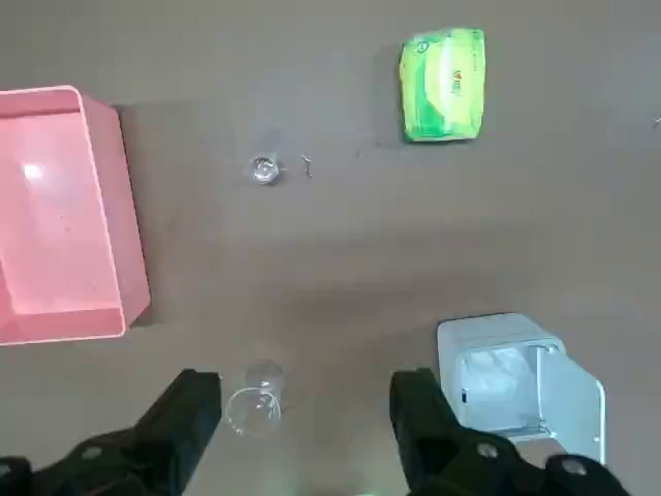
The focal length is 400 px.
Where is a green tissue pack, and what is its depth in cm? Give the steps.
Position in the image: (443, 85)
Opposite edges: (440, 30), (445, 141)
Apparent size = √((445 − 440)² + (141 − 30)²) = 111 px
True size ≈ 14.1 cm
Depth = focal length × true size / apparent size = 400 × 14.1 / 111 = 50.8 cm
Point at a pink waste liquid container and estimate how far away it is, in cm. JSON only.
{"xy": [65, 217], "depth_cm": 59.9}
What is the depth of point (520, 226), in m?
0.610
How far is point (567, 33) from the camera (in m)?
0.554
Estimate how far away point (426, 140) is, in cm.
54.2
